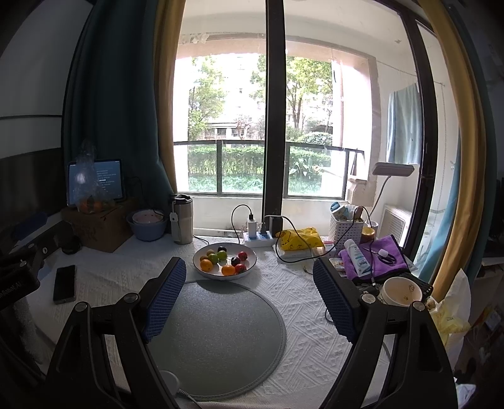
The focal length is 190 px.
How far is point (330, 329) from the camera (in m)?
0.300
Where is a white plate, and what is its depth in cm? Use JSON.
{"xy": [233, 247], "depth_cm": 60.1}
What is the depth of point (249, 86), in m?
1.297
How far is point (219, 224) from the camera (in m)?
2.204
